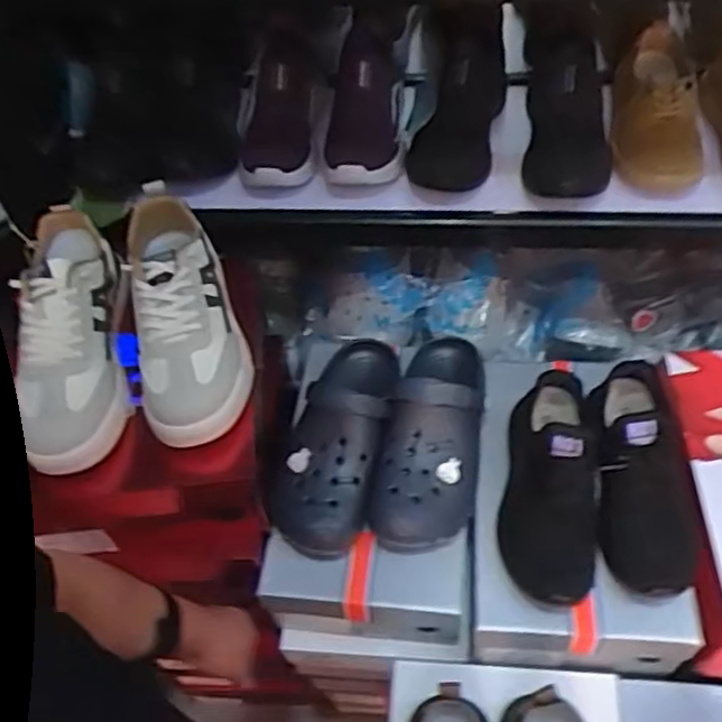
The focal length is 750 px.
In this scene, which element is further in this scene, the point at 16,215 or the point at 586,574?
the point at 16,215

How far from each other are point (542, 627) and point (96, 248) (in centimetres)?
58.1

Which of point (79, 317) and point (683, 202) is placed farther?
point (683, 202)

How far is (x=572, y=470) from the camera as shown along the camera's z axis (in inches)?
27.85

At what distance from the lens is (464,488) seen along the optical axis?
75.1cm

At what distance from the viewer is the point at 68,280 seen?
0.708m

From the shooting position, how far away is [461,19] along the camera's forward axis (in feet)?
3.302

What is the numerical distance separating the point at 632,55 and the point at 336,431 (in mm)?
586

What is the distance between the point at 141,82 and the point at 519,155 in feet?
1.517

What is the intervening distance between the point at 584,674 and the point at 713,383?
337 millimetres

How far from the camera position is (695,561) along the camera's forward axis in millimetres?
687

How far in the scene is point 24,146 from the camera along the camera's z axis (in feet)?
2.778

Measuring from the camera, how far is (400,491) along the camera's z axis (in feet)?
2.426

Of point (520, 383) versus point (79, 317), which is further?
point (520, 383)

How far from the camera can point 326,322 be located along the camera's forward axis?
1.012 m

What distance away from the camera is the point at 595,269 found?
103.9cm

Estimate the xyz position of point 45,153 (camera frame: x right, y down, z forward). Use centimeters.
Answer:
(-36.2, -23.9, 85.5)

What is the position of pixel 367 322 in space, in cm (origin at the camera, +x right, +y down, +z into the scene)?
(0.8, -4.9, 94.8)

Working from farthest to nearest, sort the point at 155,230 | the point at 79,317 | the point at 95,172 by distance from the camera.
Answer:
1. the point at 95,172
2. the point at 155,230
3. the point at 79,317

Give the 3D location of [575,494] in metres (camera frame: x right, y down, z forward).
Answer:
(0.204, 0.128, 0.710)

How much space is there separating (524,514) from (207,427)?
0.316 meters

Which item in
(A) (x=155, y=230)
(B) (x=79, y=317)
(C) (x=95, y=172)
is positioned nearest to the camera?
(B) (x=79, y=317)

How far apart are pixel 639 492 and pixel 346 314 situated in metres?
0.439
